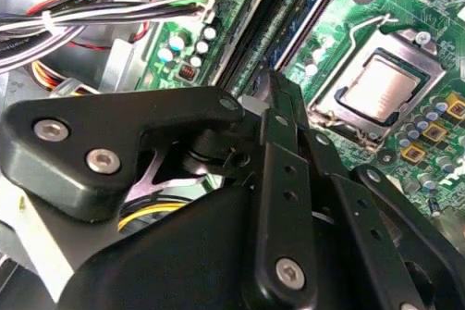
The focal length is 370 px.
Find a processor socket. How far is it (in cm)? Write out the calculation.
Pixel: (370, 93)
Edge pixels: (337, 131), (415, 44)
Apparent size = sqrt((415 - 337)**2 + (131 - 44)**2) = 117 px
True size ~ 6.5 cm
Depth = focal length * true size / apparent size = 370 * 6.5 / 117 = 20.6 cm
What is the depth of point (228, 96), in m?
0.124
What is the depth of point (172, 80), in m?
0.212
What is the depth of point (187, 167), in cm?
11.3
